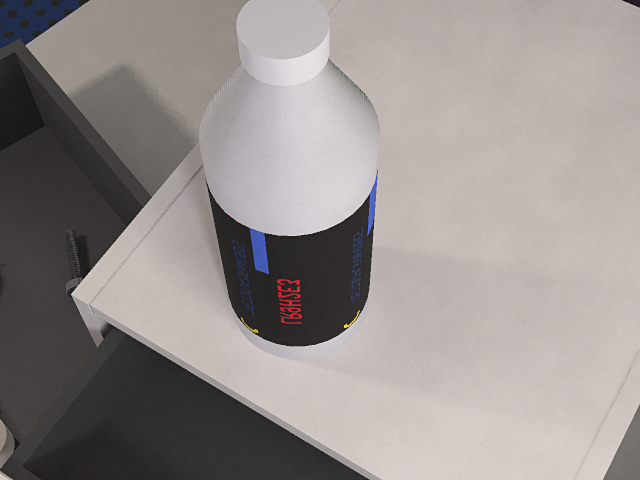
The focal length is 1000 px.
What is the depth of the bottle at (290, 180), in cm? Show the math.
Actual size ≈ 6.4 cm
Edges: (206, 180), (376, 180)
Size in pixels = 376 - 206 = 170 px
Depth = focal length * actual size / size in pixels = 1000 * 6.4 / 170 = 37.6 cm
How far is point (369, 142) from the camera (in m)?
0.360
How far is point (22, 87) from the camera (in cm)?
99.3
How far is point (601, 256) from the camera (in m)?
0.494
